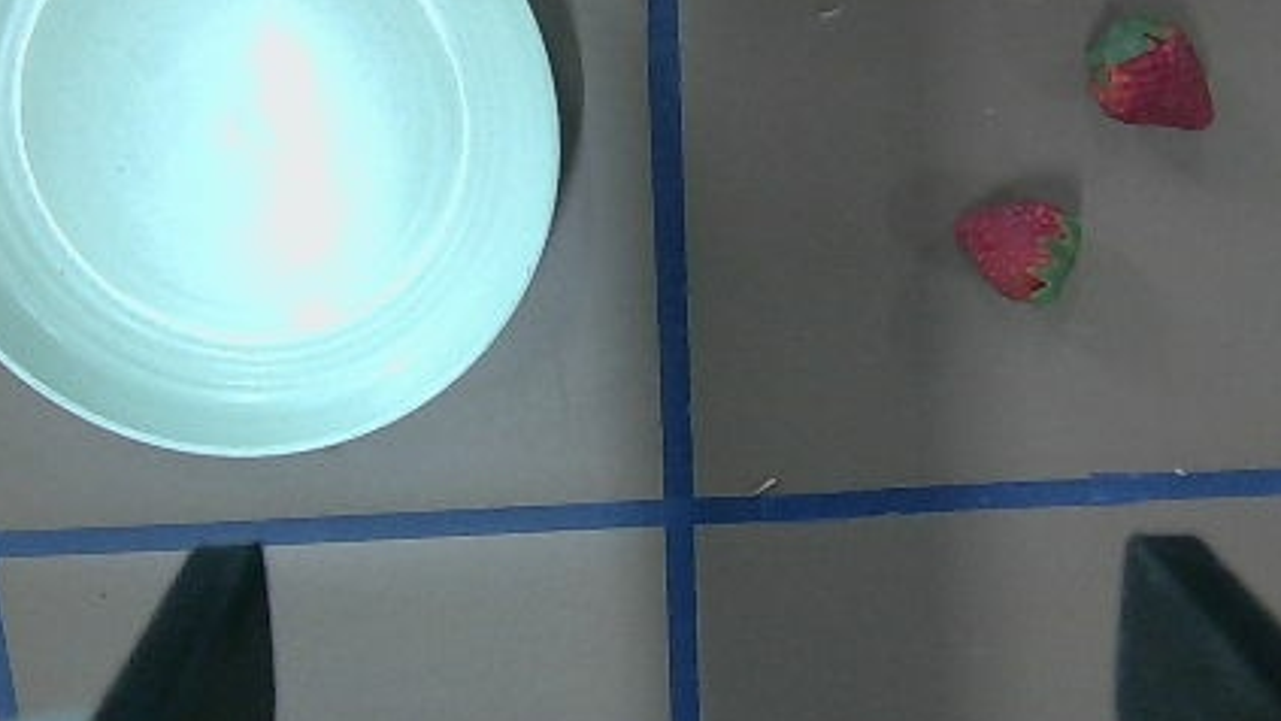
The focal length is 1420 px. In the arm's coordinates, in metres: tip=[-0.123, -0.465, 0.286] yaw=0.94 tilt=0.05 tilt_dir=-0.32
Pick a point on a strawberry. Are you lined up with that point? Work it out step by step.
Strawberry: pixel (1149, 77)
Going straight down, the gripper lands at: (633, 113)
Offset right in the picture ~ 0.148 m
Offset up in the picture ~ 0.013 m
Picture right, in the arm's axes = (cos(yaw), sin(yaw)) = (cos(0.94), sin(0.94)) = (0.590, 0.808)
Picture up, in the arm's axes = (-sin(yaw), cos(yaw)) = (-0.808, 0.590)
Move = offset right * picture right + offset up * picture up = 0.148 * (0.590, 0.808) + 0.013 * (-0.808, 0.590) = (0.077, 0.127) m
Target = tip + move = (-0.123, -0.465) + (0.077, 0.127) = (-0.046, -0.338) m
Distance to move = sqrt(0.077**2 + 0.127**2) = 0.149 m
Lined up (within 0.02 m)? 0.149 >= 0.02, so no
